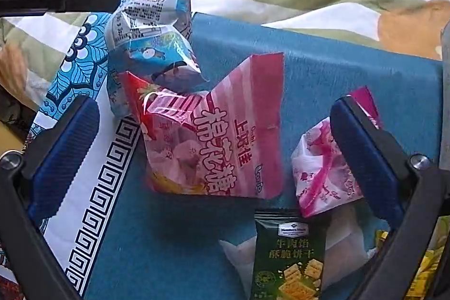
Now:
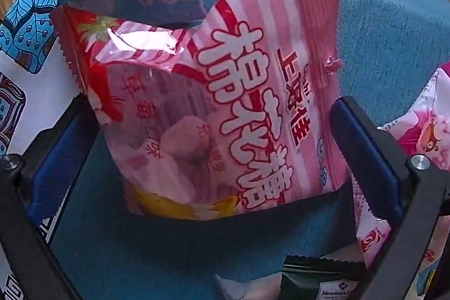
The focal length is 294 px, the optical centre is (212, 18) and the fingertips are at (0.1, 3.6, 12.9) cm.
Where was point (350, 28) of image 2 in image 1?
[284, 78]
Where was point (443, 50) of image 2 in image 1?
[353, 82]
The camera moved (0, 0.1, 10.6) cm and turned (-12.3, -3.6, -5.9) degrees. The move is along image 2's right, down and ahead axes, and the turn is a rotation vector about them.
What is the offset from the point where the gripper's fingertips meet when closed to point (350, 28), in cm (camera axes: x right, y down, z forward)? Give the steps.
Same point in image 1: (284, 78)
Lens distortion: too large to triangulate
Depth by eye ≈ 15.3 cm
Right of the camera ≈ 7.8 cm
Down from the camera ≈ 0.5 cm
From the fingertips = (right, down, depth) - fingertips = (7.8, 0.5, 15.3) - (0.1, 3.6, 12.9) = (7.7, -3.1, 2.4) cm
Would closing now pinch that exact spot? no
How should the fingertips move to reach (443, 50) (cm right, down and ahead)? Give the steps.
Same point in image 1: (353, 82)
Lens distortion: too large to triangulate
Depth by eye ≈ 13.5 cm
Right of the camera ≈ 13.9 cm
Down from the camera ≈ 1.9 cm
From the fingertips = (right, down, depth) - fingertips = (13.9, 1.9, 13.5) - (0.1, 3.6, 12.9) = (13.8, -1.7, 0.6) cm
Would closing now pinch that exact spot? no
